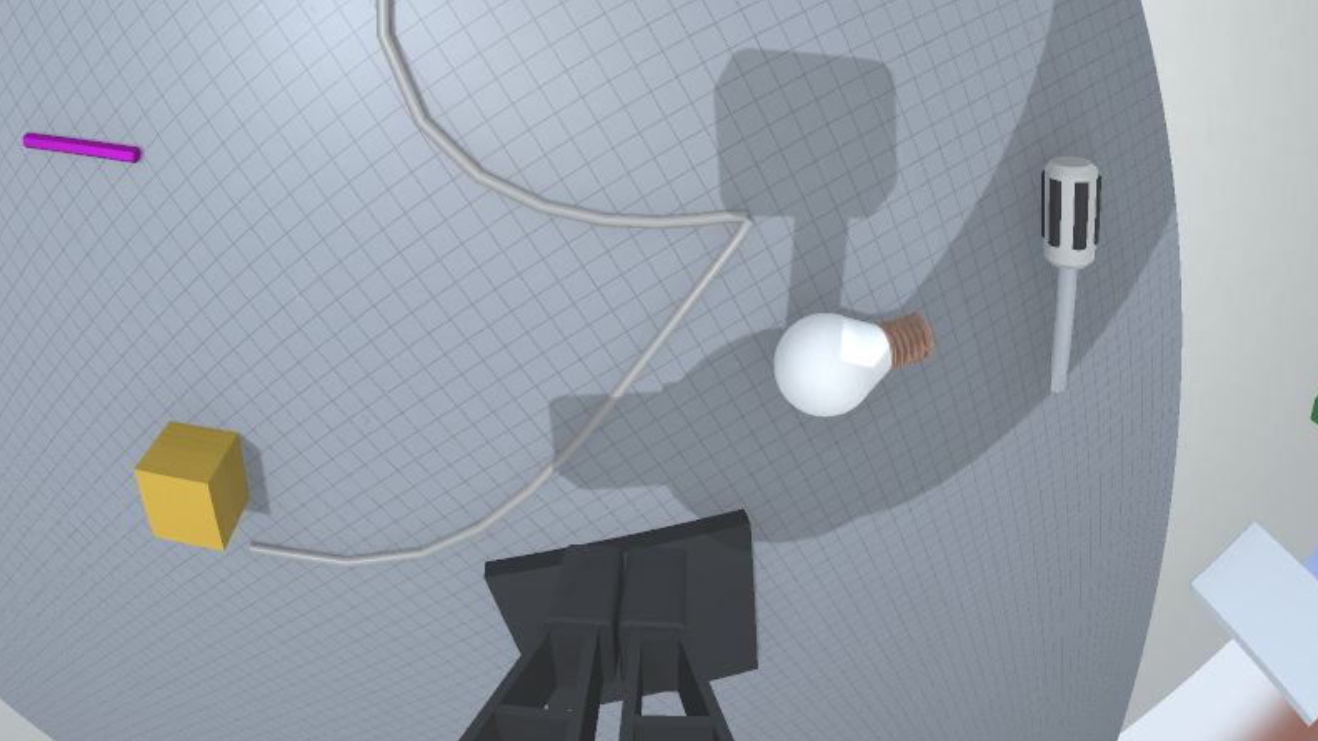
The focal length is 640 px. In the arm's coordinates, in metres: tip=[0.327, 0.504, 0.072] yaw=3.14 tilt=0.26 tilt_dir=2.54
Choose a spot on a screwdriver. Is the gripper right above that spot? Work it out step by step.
Screwdriver: pixel (1068, 242)
Spot straight below the gripper: (584, 346)
Error right in the picture: about 0.177 m
Error up in the picture: about 0.036 m
Picture right, in the arm's axes = (cos(yaw), sin(yaw)) = (cos(3.14), sin(3.14)) = (-1.000, 0.002)
Picture up, in the arm's axes = (-sin(yaw), cos(yaw)) = (-0.002, -1.000)
Move = error right * picture right + error up * picture up = 0.177 * (-1.000, 0.002) + 0.036 * (-0.002, -1.000) = (-0.177, -0.036) m
New position = tip + move = (0.327, 0.504) + (-0.177, -0.036) = (0.150, 0.468) m
Length of the move = sqrt((-0.177)^2 + (-0.036)^2) = 0.181 m
Lined up (within 0.02 m)? 0.181 >= 0.02, so no
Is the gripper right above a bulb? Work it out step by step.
Bulb: pixel (843, 358)
Spot straight below the gripper: (584, 346)
Error right in the picture: about 0.077 m
Error up in the picture: about 0.004 m
Picture right, in the arm's axes = (cos(yaw), sin(yaw)) = (cos(3.14), sin(3.14)) = (-1.000, 0.002)
Picture up, in the arm's axes = (-sin(yaw), cos(yaw)) = (-0.002, -1.000)
Move = error right * picture right + error up * picture up = 0.077 * (-1.000, 0.002) + 0.004 * (-0.002, -1.000) = (-0.077, -0.004) m
New position = tip + move = (0.327, 0.504) + (-0.077, -0.004) = (0.250, 0.500) m
Length of the move = sqrt((-0.077)^2 + (-0.004)^2) = 0.077 m
Lined up (within 0.02 m)? 0.077 >= 0.02, so no
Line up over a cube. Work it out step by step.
Cube: pixel (194, 485)
Spot straight below the gripper: (584, 346)
Error right in the picture: about -0.138 m
Error up in the picture: about -0.024 m
Picture right, in the arm's axes = (cos(yaw), sin(yaw)) = (cos(3.14), sin(3.14)) = (-1.000, 0.002)
Picture up, in the arm's axes = (-sin(yaw), cos(yaw)) = (-0.002, -1.000)
Move = error right * picture right + error up * picture up = -0.138 * (-1.000, 0.002) + (-0.024) * (-0.002, -1.000) = (0.138, 0.024) m
New position = tip + move = (0.327, 0.504) + (0.138, 0.024) = (0.465, 0.528) m
Length of the move = sqrt(0.138^2 + 0.024^2) = 0.140 m
Lined up before moving (within 0.02 m)? 0.140 >= 0.02, so no
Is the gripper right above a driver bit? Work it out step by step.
Driver bit: pixel (82, 147)
Spot straight below the gripper: (584, 346)
Error right in the picture: about -0.164 m
Error up in the picture: about 0.088 m
Picture right, in the arm's axes = (cos(yaw), sin(yaw)) = (cos(3.14), sin(3.14)) = (-1.000, 0.002)
Picture up, in the arm's axes = (-sin(yaw), cos(yaw)) = (-0.002, -1.000)
Move = error right * picture right + error up * picture up = -0.164 * (-1.000, 0.002) + 0.088 * (-0.002, -1.000) = (0.164, -0.088) m
New position = tip + move = (0.327, 0.504) + (0.164, -0.088) = (0.491, 0.416) m
Length of the move = sqrt(0.164^2 + (-0.088)^2) = 0.186 m
Lined up (within 0.02 m)? 0.186 >= 0.02, so no
